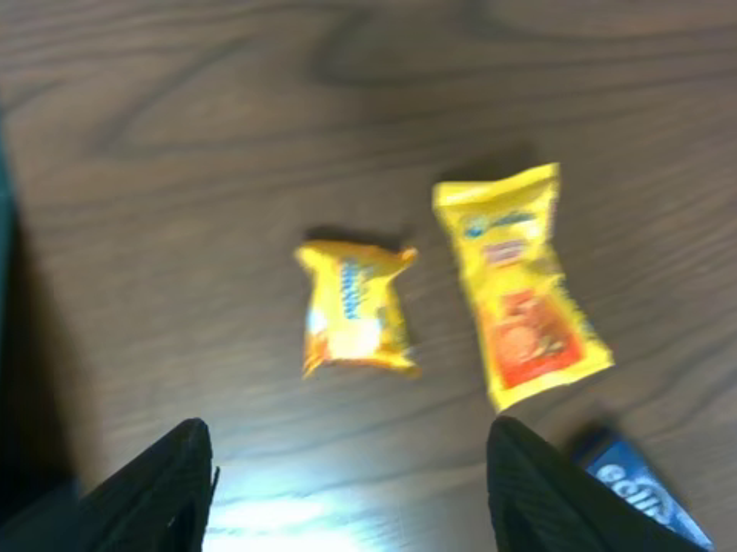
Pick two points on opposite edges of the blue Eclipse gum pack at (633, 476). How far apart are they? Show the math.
Real size ≈ 6.9 cm
Endpoints: (593, 446), (697, 524)
Size in the image = √((697 - 593)² + (524 - 446)²) = 130 px
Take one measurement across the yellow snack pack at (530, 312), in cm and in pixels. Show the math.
Real size ≈ 11.7 cm
Endpoints: (494, 182), (552, 387)
Size in the image = √((552 - 494)² + (387 - 182)²) = 213 px
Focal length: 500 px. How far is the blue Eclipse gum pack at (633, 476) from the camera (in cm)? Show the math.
Depth = focal length · real size / size in the image = 500 · 6.9 / 130 = 26.5 cm
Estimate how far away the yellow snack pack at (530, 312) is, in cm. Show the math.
Depth = focal length · real size / size in the image = 500 · 11.7 / 213 = 27.5 cm
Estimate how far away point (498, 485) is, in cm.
8.7
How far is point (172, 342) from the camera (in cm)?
28.5
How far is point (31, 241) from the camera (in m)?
0.286
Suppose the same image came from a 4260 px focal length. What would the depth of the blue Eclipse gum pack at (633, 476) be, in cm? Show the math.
Depth = focal length · real size / size in the image = 4260 · 6.9 / 130 = 226.1 cm
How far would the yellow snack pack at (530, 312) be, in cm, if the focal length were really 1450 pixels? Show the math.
Depth = focal length · real size / size in the image = 1450 · 11.7 / 213 = 79.6 cm
